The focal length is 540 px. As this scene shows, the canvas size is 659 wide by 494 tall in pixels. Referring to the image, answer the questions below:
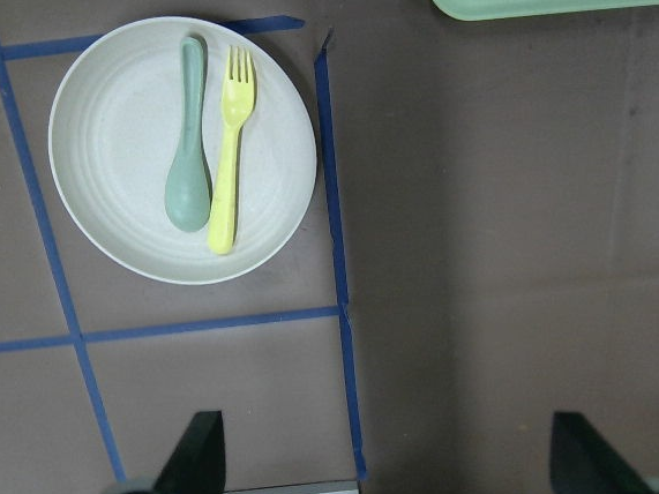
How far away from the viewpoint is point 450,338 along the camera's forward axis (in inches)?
19.51

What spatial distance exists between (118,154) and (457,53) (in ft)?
0.915

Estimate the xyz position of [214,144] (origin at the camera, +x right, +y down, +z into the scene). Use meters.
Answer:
(-0.093, -0.082, 0.432)

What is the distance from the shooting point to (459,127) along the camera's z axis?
43.3 centimetres

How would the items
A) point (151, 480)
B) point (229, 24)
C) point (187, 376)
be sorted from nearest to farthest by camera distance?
point (229, 24)
point (187, 376)
point (151, 480)

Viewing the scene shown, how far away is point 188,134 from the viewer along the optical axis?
1.385 ft

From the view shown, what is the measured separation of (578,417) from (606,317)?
40.4 centimetres

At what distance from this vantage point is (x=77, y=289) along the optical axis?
467mm

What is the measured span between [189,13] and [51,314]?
0.283 metres

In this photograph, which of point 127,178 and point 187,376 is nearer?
point 127,178

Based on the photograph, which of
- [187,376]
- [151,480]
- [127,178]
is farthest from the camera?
[151,480]

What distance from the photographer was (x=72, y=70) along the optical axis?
0.390 meters

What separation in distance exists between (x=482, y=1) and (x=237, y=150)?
21.8 cm

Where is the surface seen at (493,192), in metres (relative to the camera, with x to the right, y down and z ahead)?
(0.138, -0.046, 0.451)

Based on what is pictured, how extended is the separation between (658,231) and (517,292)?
0.432 ft

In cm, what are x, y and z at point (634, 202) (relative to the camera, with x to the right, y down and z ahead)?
(26.2, -3.8, 45.9)

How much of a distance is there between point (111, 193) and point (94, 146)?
0.130ft

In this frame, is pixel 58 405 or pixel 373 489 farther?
pixel 373 489

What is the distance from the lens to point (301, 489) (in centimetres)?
54.3

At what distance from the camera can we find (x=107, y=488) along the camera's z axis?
53.6cm

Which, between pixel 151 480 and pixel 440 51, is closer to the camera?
pixel 440 51

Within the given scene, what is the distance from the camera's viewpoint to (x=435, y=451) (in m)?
0.537

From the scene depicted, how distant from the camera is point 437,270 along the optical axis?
18.63 inches
